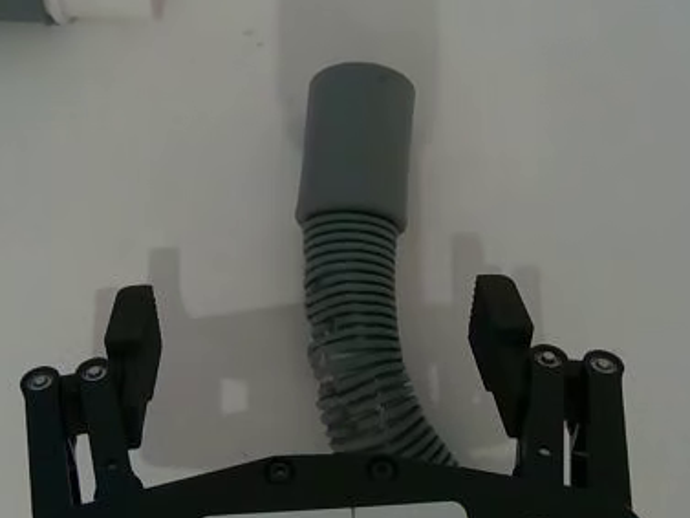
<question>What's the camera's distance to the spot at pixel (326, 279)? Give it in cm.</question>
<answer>Somewhere near 18.3cm.</answer>
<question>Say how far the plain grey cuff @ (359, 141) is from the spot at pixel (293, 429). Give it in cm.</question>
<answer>Somewhere around 7.9cm.</answer>
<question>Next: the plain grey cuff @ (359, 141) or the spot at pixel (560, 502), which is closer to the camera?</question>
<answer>Closer: the spot at pixel (560, 502)</answer>
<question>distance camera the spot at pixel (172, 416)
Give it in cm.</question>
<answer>19.4cm or so.</answer>
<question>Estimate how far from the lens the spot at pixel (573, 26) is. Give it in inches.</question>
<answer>Roughly 9.3in from the viewpoint.</answer>
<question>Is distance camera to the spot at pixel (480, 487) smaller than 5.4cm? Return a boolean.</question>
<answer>False</answer>
